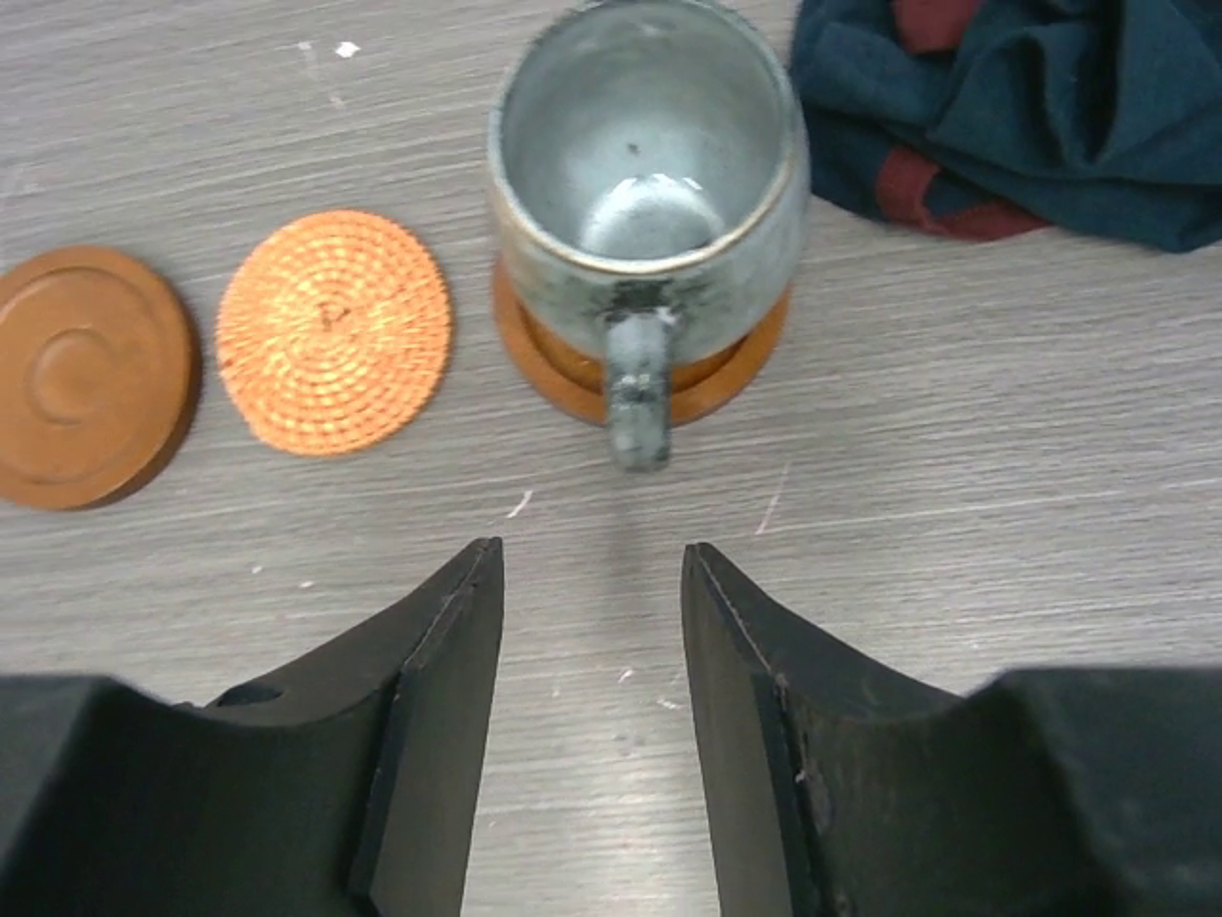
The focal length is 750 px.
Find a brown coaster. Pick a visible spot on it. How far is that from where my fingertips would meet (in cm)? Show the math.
Where the fingertips would meet: pixel (589, 557), depth ≈ 14.9 cm
Brown coaster: pixel (100, 348), depth ≈ 30.3 cm
Ahead = object depth - fingertip depth = 30.3 - 14.9 = 15.4 cm
Right of the fingertips ≈ -20.2 cm
Down from the fingertips ≈ -6.6 cm
Total distance = √(ahead² + right² + down²) = √(15.4² + (-20.2)² + (-6.6)²) = 26.2 cm
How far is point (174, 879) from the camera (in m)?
0.042
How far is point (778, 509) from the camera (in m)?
0.267
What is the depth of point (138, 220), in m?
0.317
